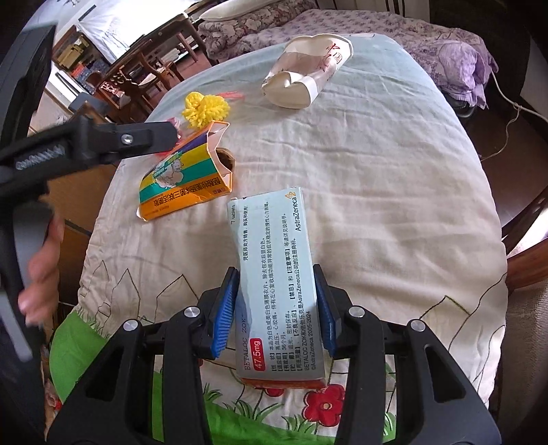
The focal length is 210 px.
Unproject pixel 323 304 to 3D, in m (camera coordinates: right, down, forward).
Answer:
(0.020, 0.036, 0.081)

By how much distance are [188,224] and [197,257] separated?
1.29 inches

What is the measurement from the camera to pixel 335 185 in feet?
0.44

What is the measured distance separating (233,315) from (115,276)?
18.1 cm

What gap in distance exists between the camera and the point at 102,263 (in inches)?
7.90

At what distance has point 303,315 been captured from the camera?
85mm

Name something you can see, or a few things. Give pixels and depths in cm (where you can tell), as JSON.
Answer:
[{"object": "white cable", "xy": [518, 106]}, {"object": "carton", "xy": [185, 178], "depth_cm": 15.9}, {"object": "pale blue medicine box", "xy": [274, 269], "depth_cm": 9.9}, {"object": "cloth-covered table", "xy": [376, 192], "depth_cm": 12.1}]

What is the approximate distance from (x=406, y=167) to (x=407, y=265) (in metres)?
0.07

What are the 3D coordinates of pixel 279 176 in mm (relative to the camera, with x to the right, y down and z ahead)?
(4, -32, 153)

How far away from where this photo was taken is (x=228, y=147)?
0.617 feet

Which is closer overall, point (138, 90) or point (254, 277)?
point (254, 277)

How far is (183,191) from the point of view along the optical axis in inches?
6.57

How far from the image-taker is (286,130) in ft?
0.56

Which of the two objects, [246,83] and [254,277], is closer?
[254,277]

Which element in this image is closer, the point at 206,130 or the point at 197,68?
the point at 206,130

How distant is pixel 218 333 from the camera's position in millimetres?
70

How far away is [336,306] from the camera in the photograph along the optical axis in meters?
0.08

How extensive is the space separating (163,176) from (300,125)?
0.419ft
